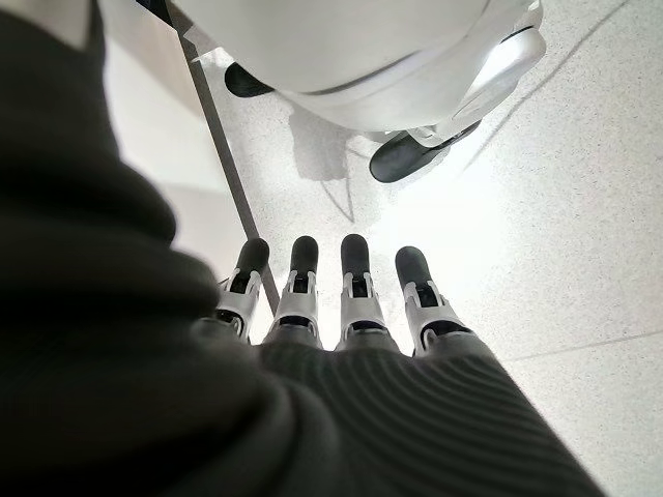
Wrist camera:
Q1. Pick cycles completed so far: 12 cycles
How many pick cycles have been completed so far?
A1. 12 cycles.

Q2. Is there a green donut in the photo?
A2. No, there is not.

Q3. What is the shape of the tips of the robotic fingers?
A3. Rounded.

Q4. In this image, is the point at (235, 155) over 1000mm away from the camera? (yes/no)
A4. no

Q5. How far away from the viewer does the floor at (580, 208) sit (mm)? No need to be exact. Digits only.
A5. 480

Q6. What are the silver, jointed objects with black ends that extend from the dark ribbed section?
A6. They are the fingers of a robotic hand.

